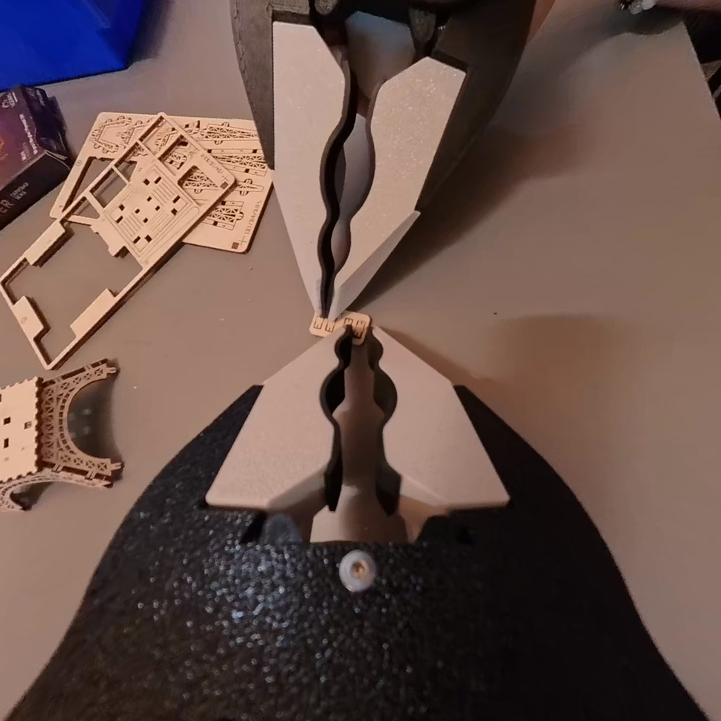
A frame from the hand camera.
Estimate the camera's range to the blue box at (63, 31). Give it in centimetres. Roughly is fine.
22
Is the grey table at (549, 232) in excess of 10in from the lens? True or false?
false
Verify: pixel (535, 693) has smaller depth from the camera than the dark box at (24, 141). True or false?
true
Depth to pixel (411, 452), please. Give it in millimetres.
75
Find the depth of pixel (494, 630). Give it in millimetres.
44
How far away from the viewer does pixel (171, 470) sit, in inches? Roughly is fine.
3
